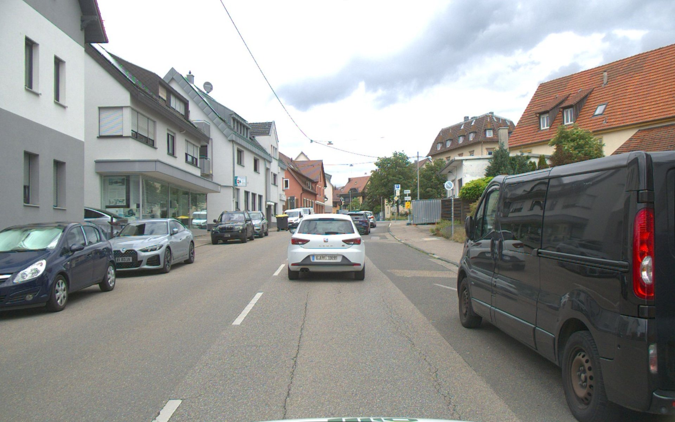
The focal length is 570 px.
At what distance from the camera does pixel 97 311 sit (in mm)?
9482

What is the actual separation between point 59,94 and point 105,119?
8919 millimetres

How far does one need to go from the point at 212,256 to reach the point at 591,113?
35.9m

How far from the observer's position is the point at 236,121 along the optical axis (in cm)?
5026

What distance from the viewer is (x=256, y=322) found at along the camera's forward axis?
793cm

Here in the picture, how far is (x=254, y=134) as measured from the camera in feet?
198

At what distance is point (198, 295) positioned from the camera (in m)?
10.7

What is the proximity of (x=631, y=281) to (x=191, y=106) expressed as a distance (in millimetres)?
45640

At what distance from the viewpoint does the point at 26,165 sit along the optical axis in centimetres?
1670

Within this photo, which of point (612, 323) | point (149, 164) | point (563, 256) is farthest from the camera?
point (149, 164)

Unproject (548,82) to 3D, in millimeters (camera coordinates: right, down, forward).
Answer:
(19452, -11255, 53750)

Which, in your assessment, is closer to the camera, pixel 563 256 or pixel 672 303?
pixel 672 303

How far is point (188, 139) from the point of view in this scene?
3700 cm

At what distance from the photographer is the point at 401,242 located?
94.8 ft

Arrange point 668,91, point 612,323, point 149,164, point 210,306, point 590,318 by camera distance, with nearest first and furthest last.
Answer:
point 612,323, point 590,318, point 210,306, point 149,164, point 668,91

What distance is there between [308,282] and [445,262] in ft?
22.2

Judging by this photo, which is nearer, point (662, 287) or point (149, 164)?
point (662, 287)

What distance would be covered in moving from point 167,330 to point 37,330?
79.2 inches

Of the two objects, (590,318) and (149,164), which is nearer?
(590,318)

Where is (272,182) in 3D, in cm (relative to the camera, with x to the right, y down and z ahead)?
(-751, -258, 6057)

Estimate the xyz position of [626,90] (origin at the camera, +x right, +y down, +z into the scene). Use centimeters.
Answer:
(2205, -867, 4417)

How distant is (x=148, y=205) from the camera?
97.5ft

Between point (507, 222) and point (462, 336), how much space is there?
1697 mm
